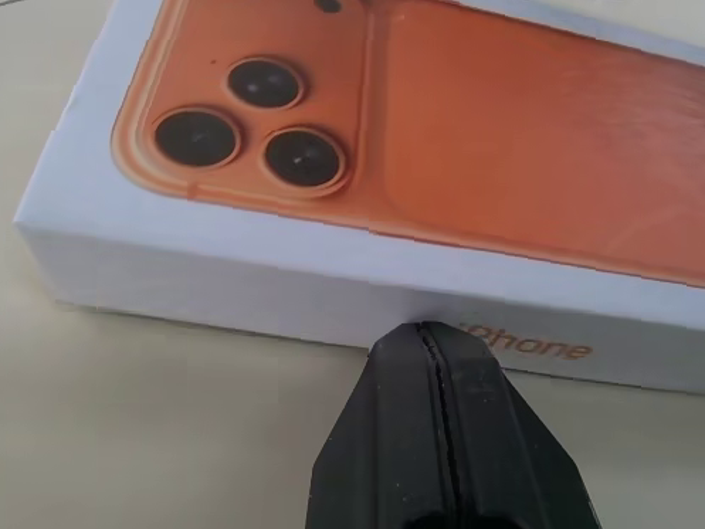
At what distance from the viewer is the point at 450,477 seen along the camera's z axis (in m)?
0.06

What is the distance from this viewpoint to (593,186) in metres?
0.10

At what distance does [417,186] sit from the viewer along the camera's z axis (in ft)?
0.32

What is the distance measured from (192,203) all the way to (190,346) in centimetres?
3.1

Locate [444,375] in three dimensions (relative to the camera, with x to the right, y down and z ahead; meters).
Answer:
(0.012, 0.014, 0.070)

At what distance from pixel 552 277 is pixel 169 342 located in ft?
0.23

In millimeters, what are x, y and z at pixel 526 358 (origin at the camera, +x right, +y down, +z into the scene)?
(33, 18, 104)

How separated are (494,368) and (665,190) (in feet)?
0.21

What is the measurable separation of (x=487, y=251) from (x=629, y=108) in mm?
61

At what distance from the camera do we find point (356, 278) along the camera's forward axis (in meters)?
0.08

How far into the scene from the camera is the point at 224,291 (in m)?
0.09

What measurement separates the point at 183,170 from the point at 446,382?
52 millimetres

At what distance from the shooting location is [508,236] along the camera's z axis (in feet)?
0.30

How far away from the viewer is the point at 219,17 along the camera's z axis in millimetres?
110

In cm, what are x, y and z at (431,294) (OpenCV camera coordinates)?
(1.2, 0.5, 8.6)

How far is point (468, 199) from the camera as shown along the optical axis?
0.10 meters

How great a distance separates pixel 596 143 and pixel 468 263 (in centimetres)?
4.6

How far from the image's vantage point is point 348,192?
3.64 inches
